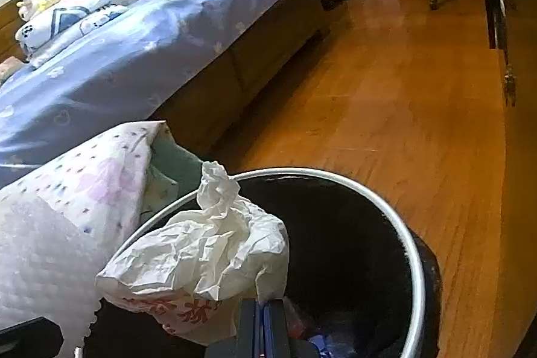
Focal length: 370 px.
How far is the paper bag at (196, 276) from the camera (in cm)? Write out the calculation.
Actual span ≈ 5.9 cm
Edge pixels: (156, 319), (263, 209)
Apparent span = sqrt((263 - 156)^2 + (319 - 209)^2) = 153 px
Depth = focal length * actual span / apparent span = 370 * 5.9 / 153 = 14.3 cm
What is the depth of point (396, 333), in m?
0.189
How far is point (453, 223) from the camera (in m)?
0.718
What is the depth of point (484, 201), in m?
0.721
